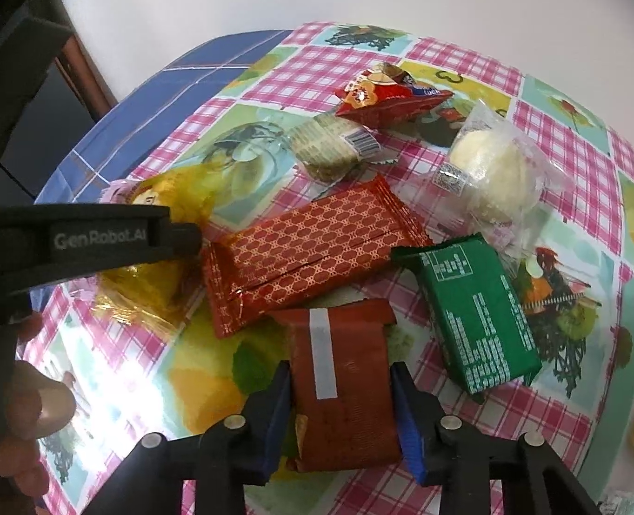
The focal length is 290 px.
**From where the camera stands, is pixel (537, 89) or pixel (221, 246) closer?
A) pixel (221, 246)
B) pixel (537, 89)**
A)

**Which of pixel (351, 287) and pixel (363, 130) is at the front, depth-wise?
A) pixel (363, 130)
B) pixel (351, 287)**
B)

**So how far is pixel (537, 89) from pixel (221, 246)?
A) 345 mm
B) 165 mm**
A)

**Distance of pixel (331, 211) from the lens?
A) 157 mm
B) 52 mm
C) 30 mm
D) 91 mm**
A)

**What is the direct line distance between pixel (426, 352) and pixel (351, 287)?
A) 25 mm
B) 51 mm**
B)

